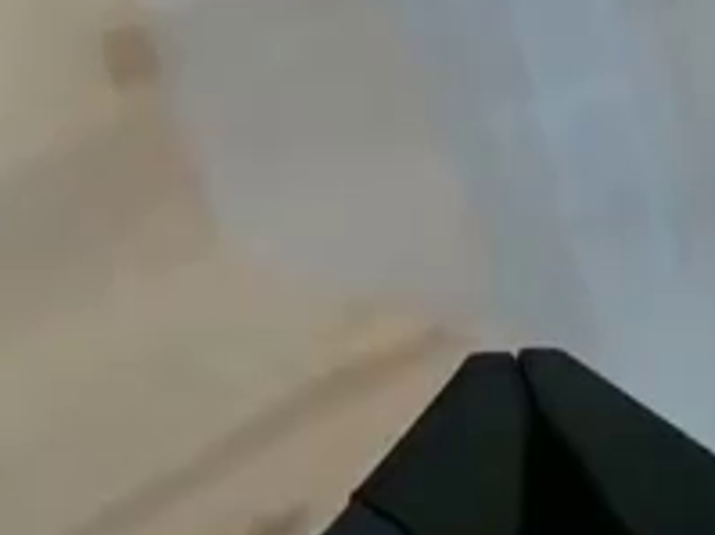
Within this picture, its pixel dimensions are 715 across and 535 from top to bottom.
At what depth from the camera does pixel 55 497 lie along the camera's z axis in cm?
28.3

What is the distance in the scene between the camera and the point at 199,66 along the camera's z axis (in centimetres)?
29.0

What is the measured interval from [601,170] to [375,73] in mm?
88

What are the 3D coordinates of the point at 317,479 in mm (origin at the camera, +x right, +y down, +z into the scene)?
(-11, 58, 322)

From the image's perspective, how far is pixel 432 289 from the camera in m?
0.335

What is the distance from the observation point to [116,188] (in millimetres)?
282

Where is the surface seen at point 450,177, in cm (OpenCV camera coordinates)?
(2.7, -2.6, 33.3)

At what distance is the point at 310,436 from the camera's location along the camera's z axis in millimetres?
319

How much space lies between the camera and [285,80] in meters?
0.303

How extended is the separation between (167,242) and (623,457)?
0.725 feet

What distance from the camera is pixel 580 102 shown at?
35.6 centimetres

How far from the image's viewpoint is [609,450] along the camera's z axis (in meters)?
0.082

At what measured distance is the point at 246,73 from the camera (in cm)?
29.7

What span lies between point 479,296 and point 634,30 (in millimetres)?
101

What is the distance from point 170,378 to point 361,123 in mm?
85

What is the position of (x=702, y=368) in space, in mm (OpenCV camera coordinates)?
(117, 34, 395)
